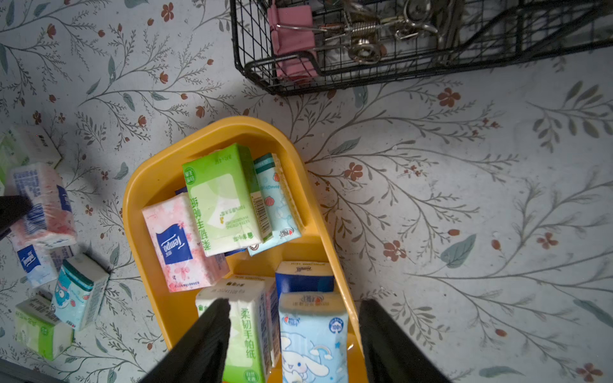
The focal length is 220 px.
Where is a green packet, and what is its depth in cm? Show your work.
Location: (224, 192)
Endpoints: (192, 208), (260, 190)
Size in pixels = sqrt((260 - 192)^2 + (208 - 190)^2) = 70 px
True size: about 5.6 cm
Distance = focal length * true size / size in pixels = 220 * 5.6 / 70 = 17.6 cm
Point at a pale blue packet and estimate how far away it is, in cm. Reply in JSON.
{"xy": [282, 210], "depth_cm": 18.9}
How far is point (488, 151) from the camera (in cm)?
17.4
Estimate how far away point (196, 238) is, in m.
0.179
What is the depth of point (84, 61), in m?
0.267
